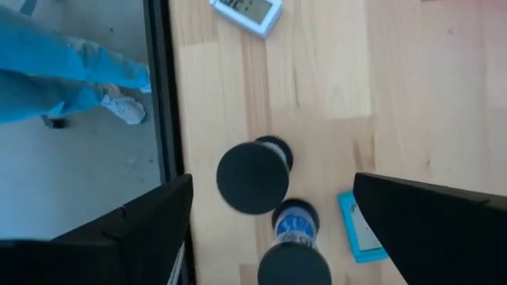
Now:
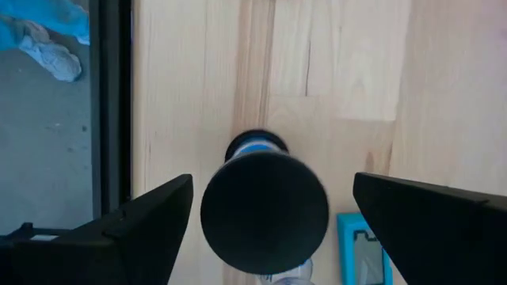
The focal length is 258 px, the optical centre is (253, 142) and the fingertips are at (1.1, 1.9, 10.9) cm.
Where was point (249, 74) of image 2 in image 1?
[255, 97]
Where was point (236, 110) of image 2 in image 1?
[249, 124]
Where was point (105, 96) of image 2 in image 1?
[164, 126]
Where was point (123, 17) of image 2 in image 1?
[169, 69]
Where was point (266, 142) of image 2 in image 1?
[268, 143]
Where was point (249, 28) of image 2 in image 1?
[250, 66]
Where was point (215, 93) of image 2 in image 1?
[233, 114]
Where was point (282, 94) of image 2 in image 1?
[280, 108]
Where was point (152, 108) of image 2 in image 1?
[193, 132]
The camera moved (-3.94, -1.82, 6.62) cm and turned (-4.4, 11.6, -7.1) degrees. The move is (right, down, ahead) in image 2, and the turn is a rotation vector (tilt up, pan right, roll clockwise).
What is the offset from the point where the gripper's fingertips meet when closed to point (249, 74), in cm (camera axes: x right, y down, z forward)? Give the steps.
Match in image 1: (255, 97)
Lens distortion: small
With the camera's turn undone = (255, 97) rotated by (4.4, -11.6, 7.1) degrees = (209, 73)
Parallax in x = 209 − 249 = -40 px
Pixels from centre = 209 − 253 = -44 px
Depth = (focal length × move right − pixels from centre × move ahead) / parallax = (258 × (-3.94) − (-44) × 6.62) / (-40) = (-1016.52 − (-291.28)) / (-40) = -725.24 / (-40) = 18.1 cm
Right of the camera = (x − centre x) × depth / focal length = (249 − 253) × 18.1 / 258 = -0.3 cm
Down from the camera = (y − centre y) × depth / focal length = (74 − 142) × 18.1 / 258 = -4.8 cm
From the fingertips = (right, down, depth) − fingertips = (-0.3, -4.8, 18.1) − (1.1, 1.9, 10.9) = (-1.4, -6.7, 7.2) cm
Is that point where the fingertips would close? no
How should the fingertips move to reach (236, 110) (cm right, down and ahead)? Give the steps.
Match in image 1: (249, 124)
Lens distortion: small
With the camera's turn undone = (249, 124) rotated by (4.4, -11.6, 7.1) degrees = (199, 100)
Parallax in x = 199 − 236 = -37 px
Pixels from centre = 199 − 253 = -54 px
Depth = (focal length × move right − pixels from centre × move ahead) / parallax = (258 × (-3.94) − (-54) × 6.62) / (-37) = (-1016.52 − (-357.48)) / (-37) = -659.04 / (-37) = 17.8 cm
Right of the camera = (x − centre x) × depth / focal length = (236 − 253) × 17.8 / 258 = -1.2 cm
Down from the camera = (y − centre y) × depth / focal length = (110 − 142) × 17.8 / 258 = -2.2 cm
From the fingertips = (right, down, depth) − fingertips = (-1.2, -2.2, 17.8) − (1.1, 1.9, 10.9) = (-2.3, -4.1, 6.9) cm
Is that point where the fingertips would close? no
